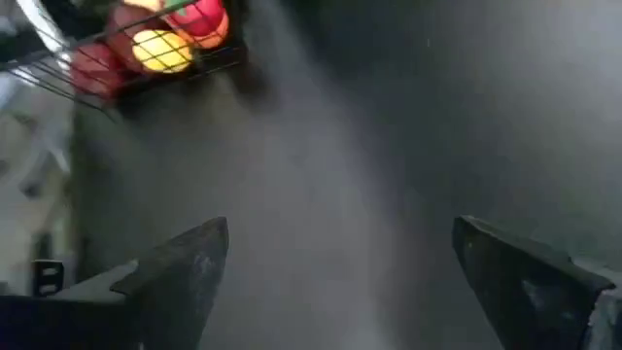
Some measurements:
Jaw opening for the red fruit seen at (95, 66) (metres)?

0.064 m

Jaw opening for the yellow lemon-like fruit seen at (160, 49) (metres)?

0.070 m

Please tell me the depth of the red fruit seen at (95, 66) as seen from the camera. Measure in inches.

16.0 in

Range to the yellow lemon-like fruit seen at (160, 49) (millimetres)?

387 mm

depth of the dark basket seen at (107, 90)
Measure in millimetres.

438 mm

